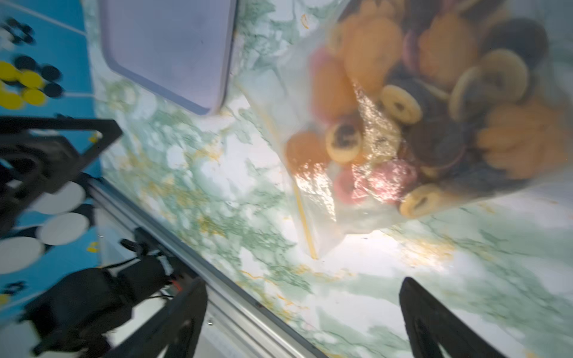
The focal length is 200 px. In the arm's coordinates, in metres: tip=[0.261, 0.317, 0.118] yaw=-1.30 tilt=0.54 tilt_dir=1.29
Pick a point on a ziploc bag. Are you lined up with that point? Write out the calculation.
Ziploc bag: at (412, 108)
Going straight down, the gripper lands at: (351, 213)
Offset right in the picture ≈ 0.041 m
Offset up in the picture ≈ 0.084 m
Picture right, in the arm's axes = (cos(yaw), sin(yaw)) = (cos(-1.30), sin(-1.30)) = (0.267, -0.964)
Picture up, in the arm's axes = (-sin(yaw), cos(yaw)) = (0.964, 0.267)
Move = offset right * picture right + offset up * picture up = 0.041 * (0.267, -0.964) + 0.084 * (0.964, 0.267) = (0.092, -0.017) m
Target = tip + move = (0.261, 0.317) + (0.092, -0.017) = (0.353, 0.300) m
Length of the move = sqrt(0.092^2 + (-0.017)^2) = 0.094 m
Lined up (within 0.02 m)? 0.094 >= 0.02, so no
